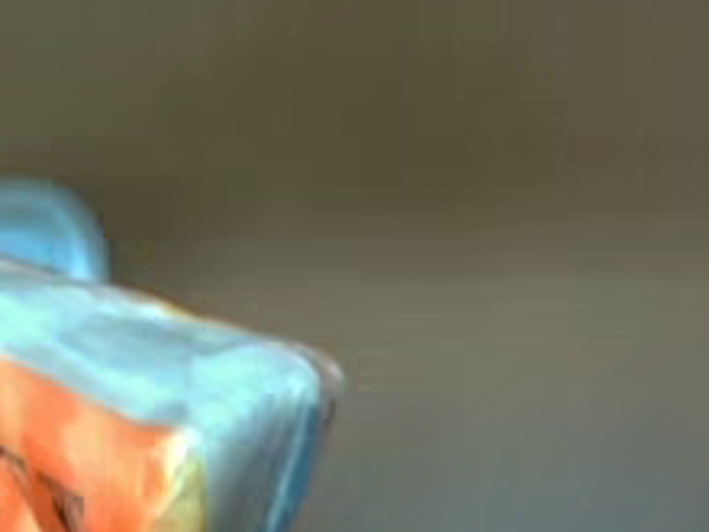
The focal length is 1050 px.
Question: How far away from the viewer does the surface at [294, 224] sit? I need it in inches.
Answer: 13.2 in

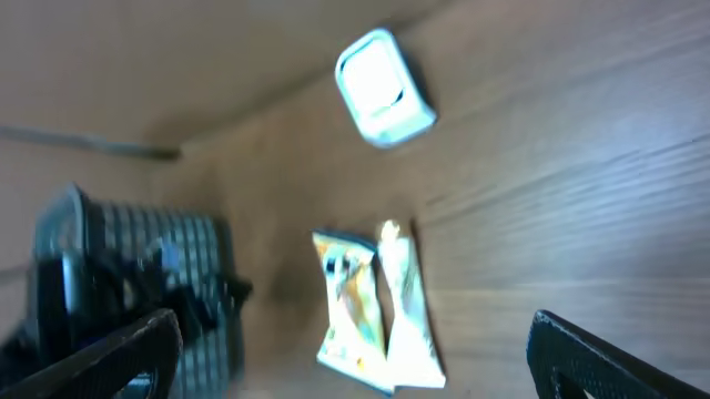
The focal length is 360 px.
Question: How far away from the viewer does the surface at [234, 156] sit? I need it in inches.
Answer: 30.2 in

